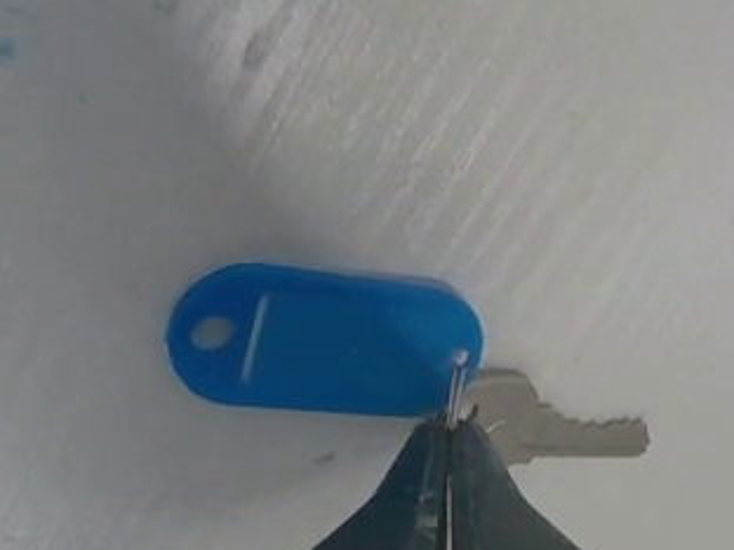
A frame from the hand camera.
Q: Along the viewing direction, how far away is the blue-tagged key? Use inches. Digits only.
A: 5.2
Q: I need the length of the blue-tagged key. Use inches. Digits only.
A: 1.9
